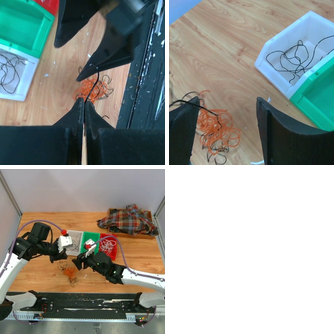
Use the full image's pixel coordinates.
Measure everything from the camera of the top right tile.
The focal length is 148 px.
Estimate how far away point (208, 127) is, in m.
0.35
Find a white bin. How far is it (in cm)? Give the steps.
Position in the image: (272, 73)
Endpoints: (268, 79), (331, 22)
Size in the image = √((331 − 268)² + (79 − 22)²) = 85 px
True size ≈ 18.6 cm
Depth = focal length × true size ÷ size in the image = 148 × 18.6 ÷ 85 = 32.4 cm
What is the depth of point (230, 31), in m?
0.49
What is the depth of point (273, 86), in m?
0.37
